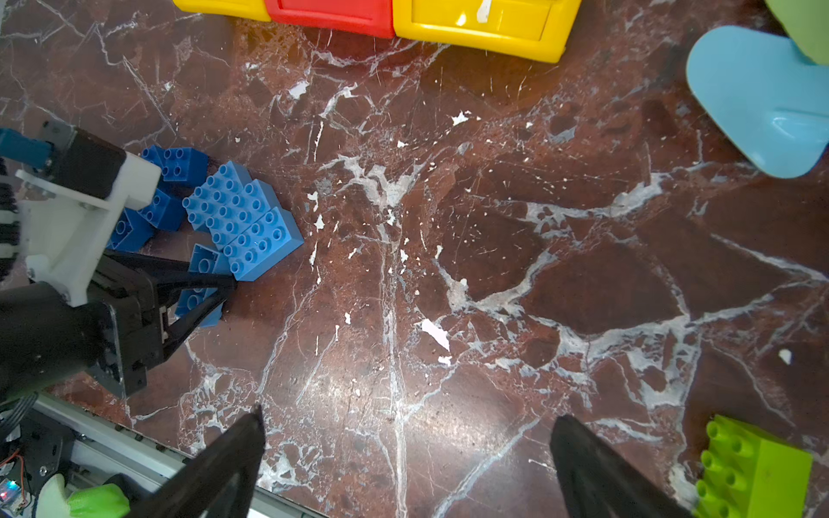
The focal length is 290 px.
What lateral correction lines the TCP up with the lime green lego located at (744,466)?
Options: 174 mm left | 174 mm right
174 mm right
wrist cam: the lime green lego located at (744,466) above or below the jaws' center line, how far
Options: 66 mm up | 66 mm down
66 mm down
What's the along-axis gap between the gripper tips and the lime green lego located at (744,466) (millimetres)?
25 mm
